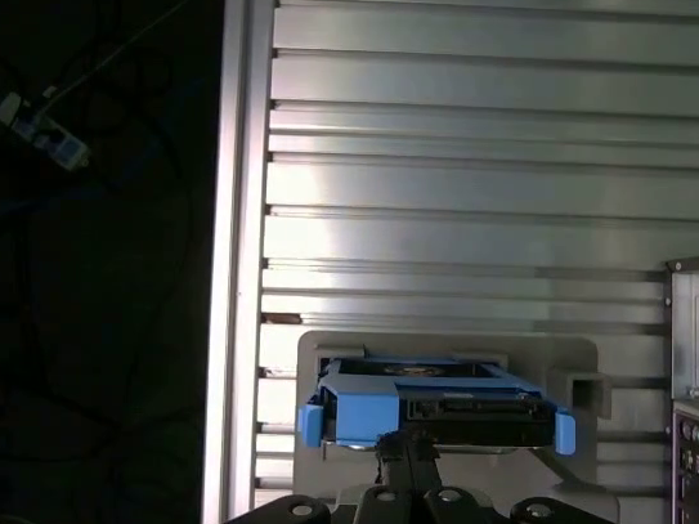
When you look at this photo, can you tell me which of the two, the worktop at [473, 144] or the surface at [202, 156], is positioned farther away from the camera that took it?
The farther one is the surface at [202, 156].
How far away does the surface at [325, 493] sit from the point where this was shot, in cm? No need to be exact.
36 centimeters or so.
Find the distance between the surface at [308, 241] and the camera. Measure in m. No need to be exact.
About 0.38 meters.
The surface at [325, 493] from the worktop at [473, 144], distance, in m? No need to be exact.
~0.28 meters
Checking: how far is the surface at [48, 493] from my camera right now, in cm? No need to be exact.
Close to 119 centimeters.
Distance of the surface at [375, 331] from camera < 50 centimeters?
Yes
